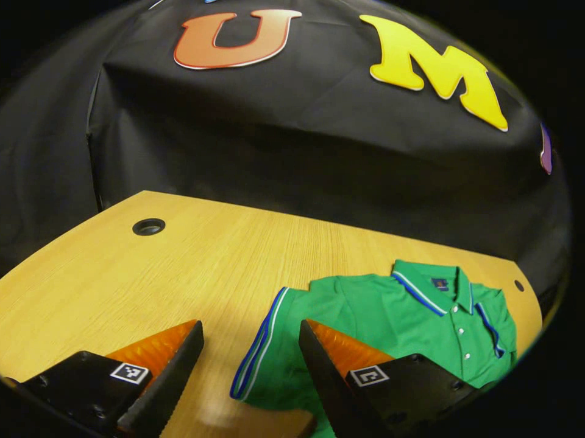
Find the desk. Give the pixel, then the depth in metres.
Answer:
[109, 286], 0.133 metres

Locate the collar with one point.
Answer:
(428, 286)

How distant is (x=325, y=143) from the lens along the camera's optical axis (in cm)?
33.4

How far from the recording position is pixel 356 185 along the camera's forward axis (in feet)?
1.219

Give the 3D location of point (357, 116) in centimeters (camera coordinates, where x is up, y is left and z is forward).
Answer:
(20.8, -12.8, 29.8)

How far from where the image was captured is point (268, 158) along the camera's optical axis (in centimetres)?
36.7

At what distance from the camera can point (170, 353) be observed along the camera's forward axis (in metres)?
0.068

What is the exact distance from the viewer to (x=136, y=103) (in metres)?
0.275

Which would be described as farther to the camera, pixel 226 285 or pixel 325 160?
pixel 325 160

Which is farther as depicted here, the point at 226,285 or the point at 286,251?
the point at 286,251

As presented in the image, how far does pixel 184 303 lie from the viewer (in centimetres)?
15.5

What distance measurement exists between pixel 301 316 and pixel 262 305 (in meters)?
0.042

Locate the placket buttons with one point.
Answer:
(464, 346)

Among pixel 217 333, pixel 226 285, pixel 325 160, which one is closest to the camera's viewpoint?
pixel 217 333

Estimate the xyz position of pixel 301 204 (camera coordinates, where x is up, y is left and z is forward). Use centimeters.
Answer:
(3.4, -1.9, 41.3)

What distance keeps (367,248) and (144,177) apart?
0.539m

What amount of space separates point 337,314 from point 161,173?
48.6cm

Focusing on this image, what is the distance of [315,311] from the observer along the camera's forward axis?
171 mm

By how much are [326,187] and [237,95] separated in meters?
0.270

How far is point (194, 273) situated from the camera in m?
0.196
